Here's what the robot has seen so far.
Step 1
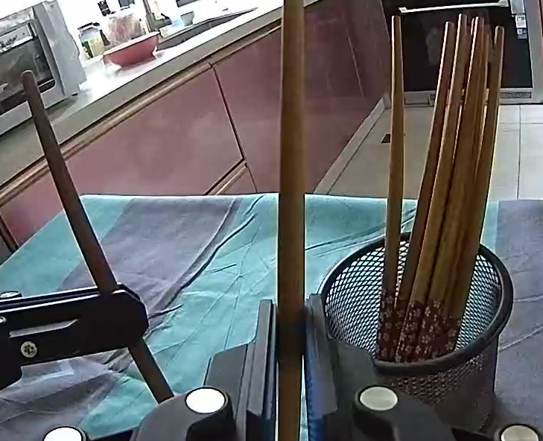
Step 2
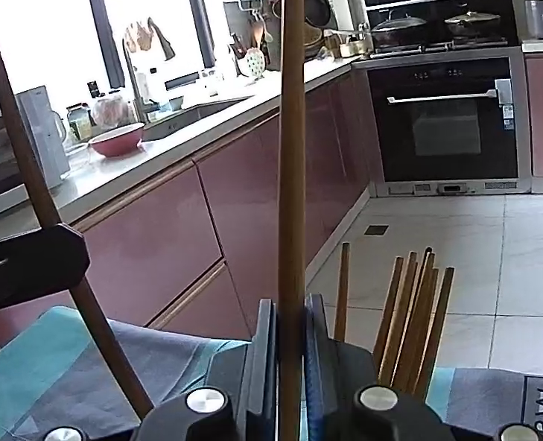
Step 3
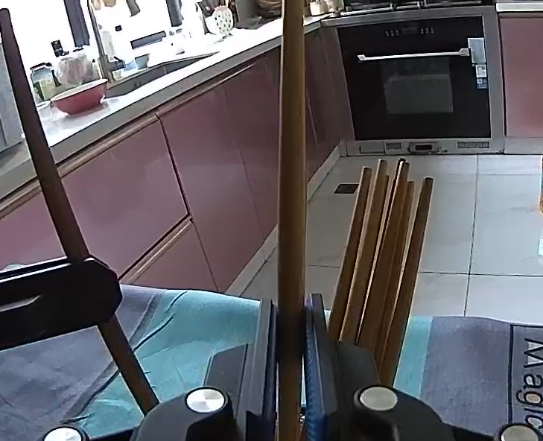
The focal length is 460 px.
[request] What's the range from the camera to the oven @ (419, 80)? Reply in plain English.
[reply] About 210.0 cm from the camera.
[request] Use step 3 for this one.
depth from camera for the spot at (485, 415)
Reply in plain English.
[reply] 24.8 cm.
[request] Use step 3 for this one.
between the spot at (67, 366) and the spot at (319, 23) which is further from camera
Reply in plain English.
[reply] My answer is the spot at (319, 23).
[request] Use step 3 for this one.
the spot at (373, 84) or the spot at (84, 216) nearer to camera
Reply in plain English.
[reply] It looks like the spot at (84, 216) is nearer.
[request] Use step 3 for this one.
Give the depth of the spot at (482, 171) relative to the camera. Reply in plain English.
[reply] Its depth is about 200.6 cm.
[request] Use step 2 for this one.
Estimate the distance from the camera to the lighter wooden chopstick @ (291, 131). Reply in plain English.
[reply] I'd estimate 11.1 cm.
